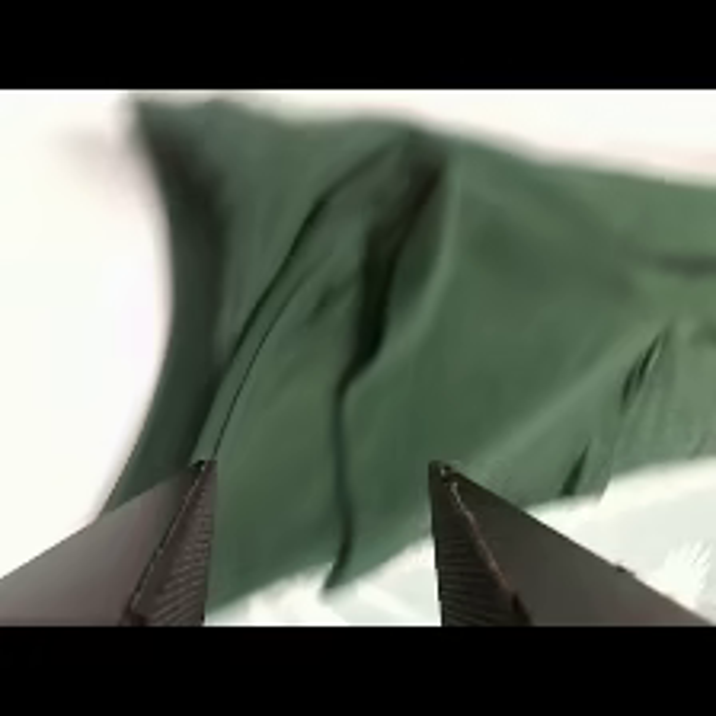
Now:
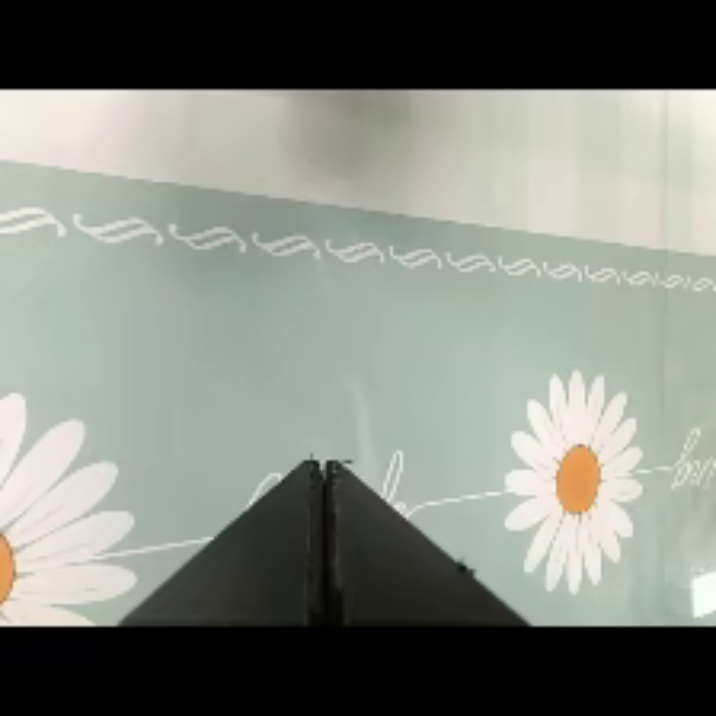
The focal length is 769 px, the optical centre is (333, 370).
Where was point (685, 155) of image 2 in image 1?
out of view
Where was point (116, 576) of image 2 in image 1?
out of view
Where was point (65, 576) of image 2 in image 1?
out of view
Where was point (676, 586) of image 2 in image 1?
out of view
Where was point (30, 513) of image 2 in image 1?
out of view
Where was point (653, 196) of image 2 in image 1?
out of view
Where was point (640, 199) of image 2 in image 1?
out of view
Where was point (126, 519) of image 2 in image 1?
out of view
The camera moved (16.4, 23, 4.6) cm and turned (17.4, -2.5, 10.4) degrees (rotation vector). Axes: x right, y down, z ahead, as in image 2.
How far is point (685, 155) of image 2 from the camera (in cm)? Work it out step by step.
In image 1: out of view, so can't triangulate
Depth ~ 46.9 cm
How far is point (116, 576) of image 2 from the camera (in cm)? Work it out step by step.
In image 1: out of view, so can't triangulate
Depth ~ 27.0 cm
